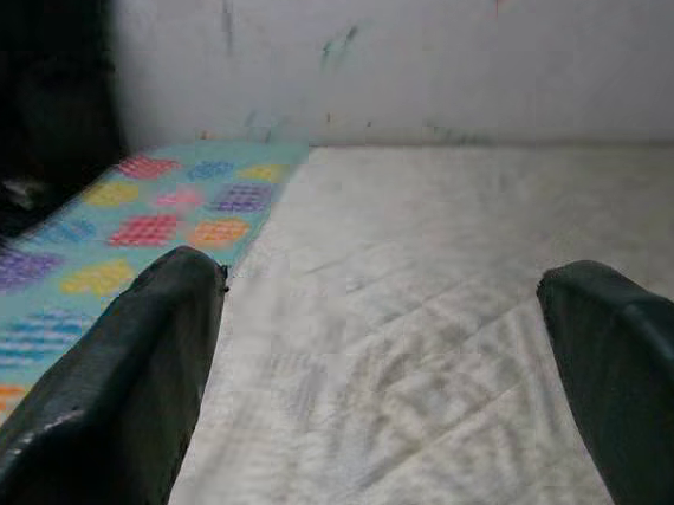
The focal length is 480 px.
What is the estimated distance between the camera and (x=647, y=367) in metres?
0.068

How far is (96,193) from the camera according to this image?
1.168 meters

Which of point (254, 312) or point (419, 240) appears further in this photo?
point (419, 240)

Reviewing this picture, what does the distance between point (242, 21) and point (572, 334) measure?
1417 mm

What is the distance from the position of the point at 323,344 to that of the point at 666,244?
64.0 centimetres

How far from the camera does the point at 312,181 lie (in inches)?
46.69

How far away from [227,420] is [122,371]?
53.7 centimetres

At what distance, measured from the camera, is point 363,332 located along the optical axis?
67.8cm

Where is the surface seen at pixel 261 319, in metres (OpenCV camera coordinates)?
(-0.111, 0.100, 0.721)

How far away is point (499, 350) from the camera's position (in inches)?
24.73

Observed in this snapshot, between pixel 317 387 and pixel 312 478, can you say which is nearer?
pixel 312 478

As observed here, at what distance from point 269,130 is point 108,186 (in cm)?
48.2

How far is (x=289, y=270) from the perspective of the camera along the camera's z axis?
2.749 feet

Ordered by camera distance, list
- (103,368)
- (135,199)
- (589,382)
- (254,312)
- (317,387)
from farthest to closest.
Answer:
(135,199) > (254,312) > (317,387) > (589,382) > (103,368)

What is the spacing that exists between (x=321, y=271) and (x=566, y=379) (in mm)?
736

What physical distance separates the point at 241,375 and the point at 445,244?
448 millimetres

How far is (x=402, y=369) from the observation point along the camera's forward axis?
24.00 inches

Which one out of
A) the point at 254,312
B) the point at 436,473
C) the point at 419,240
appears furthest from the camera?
the point at 419,240

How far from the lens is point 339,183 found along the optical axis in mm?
1162

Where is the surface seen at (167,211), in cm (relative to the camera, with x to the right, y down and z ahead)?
(-37.2, -9.1, 106.9)

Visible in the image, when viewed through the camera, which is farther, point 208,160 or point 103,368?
point 208,160

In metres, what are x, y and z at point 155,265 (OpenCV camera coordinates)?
(-0.032, 0.002, 0.086)

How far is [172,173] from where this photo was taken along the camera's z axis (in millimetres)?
1259
